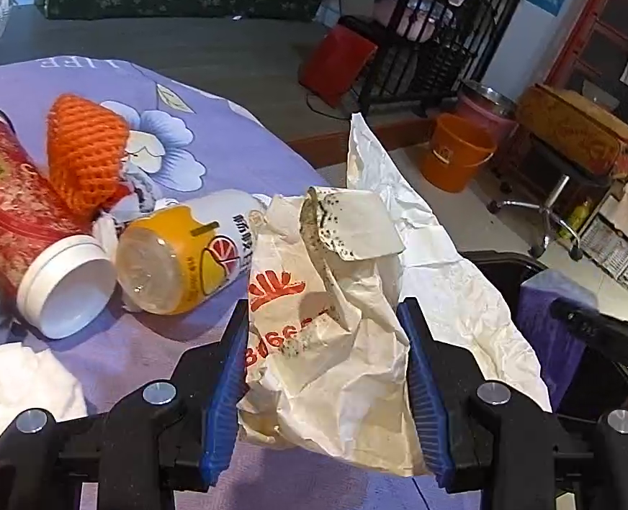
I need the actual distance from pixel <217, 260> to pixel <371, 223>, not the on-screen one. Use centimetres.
13.6 cm
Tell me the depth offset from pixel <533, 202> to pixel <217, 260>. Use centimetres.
-170.9 cm
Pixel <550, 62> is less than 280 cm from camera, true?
Yes
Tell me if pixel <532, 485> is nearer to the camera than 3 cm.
No
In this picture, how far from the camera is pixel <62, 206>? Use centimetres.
22.7 cm
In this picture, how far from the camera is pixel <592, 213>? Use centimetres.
175.1 cm
